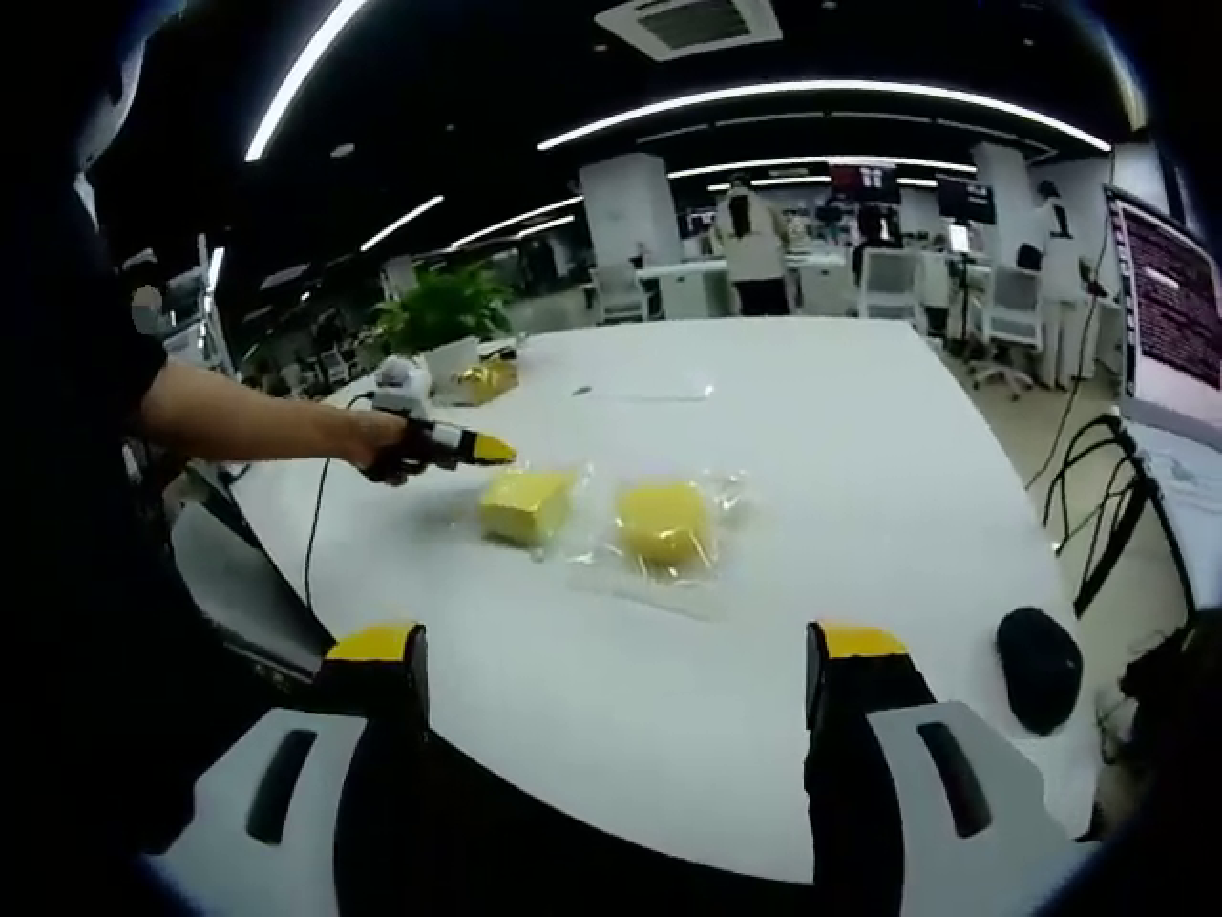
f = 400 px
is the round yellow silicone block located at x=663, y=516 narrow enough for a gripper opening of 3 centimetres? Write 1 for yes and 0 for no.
0
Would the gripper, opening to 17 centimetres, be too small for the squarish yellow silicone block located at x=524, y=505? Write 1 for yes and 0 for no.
0
